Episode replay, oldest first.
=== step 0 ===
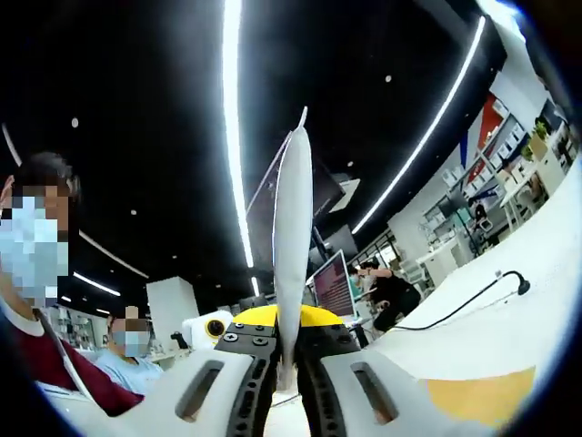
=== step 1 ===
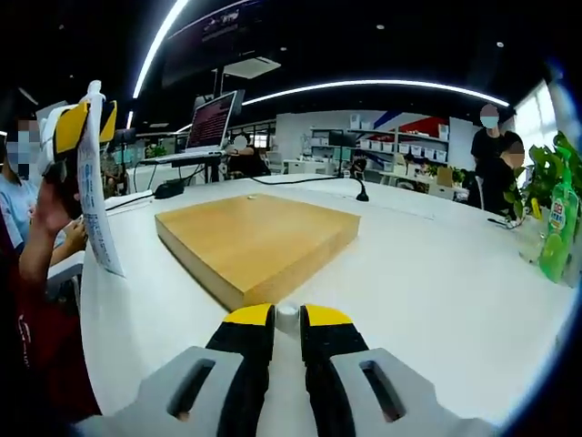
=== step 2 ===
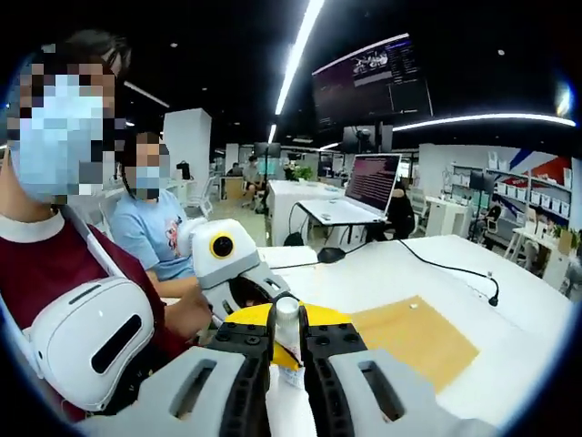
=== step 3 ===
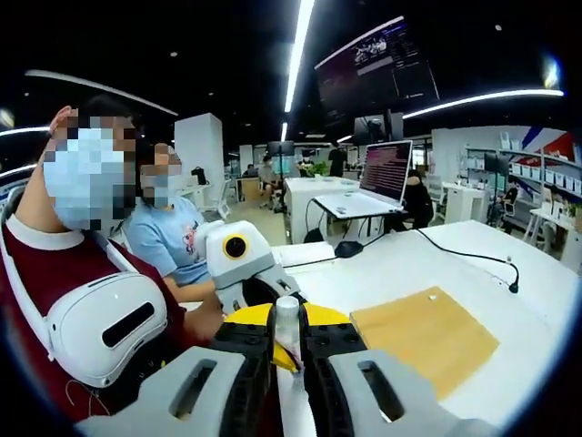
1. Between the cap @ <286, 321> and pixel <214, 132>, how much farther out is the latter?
408.4 centimetres
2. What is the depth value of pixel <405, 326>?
22.6 centimetres
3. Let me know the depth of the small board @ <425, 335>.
19.3 centimetres
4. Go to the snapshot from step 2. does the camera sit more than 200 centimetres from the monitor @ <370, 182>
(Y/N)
N
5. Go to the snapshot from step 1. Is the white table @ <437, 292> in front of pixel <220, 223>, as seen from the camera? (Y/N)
Y
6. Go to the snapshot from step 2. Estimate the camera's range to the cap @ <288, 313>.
10.8 centimetres
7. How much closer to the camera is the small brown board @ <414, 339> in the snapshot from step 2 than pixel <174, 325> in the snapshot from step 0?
313.1 centimetres
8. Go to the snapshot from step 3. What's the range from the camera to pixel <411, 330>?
21.2 centimetres
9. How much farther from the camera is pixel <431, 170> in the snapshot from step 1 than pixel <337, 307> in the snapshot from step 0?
178.6 centimetres
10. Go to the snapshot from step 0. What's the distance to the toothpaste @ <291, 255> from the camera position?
6.7 centimetres
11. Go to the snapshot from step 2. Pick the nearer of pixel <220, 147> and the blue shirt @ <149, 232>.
the blue shirt @ <149, 232>
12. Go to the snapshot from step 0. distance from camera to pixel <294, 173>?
6.5 centimetres
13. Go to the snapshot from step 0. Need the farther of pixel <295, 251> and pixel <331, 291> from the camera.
pixel <331, 291>
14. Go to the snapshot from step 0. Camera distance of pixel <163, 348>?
286.2 centimetres
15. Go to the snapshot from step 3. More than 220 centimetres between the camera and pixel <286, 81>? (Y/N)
Y
